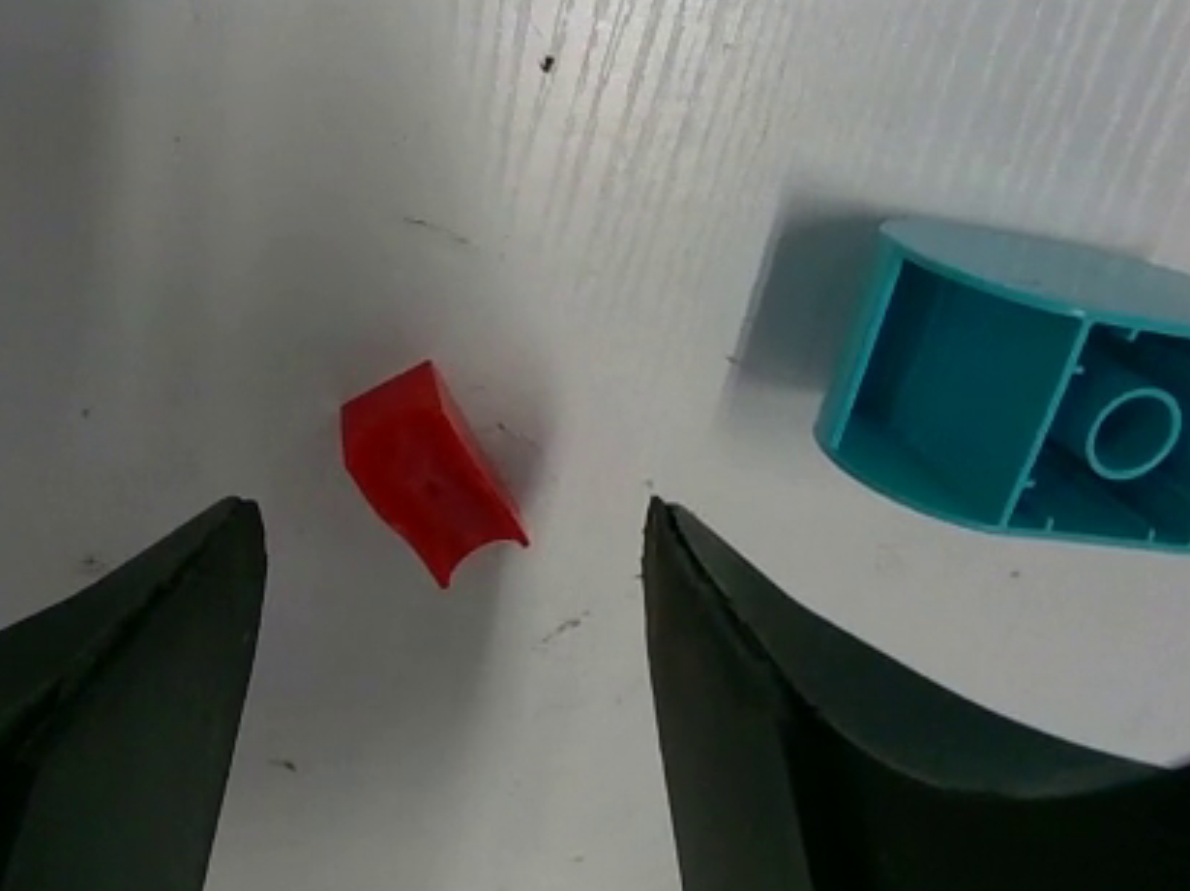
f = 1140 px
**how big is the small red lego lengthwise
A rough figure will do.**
Approximately 1 inch

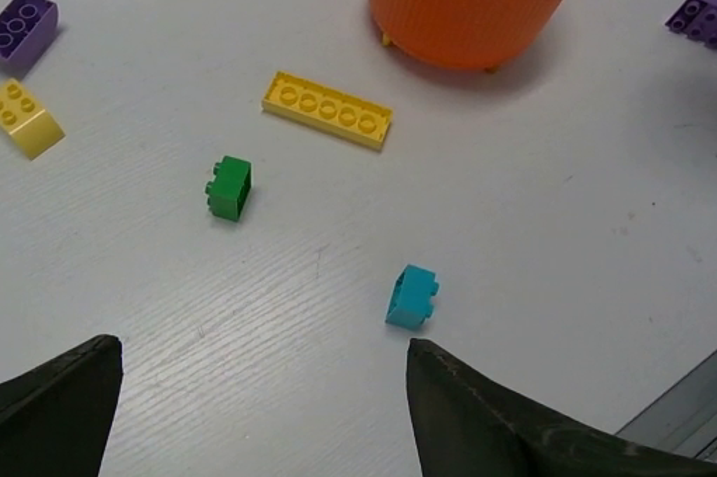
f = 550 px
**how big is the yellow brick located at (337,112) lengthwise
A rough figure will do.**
Approximately 4 inches

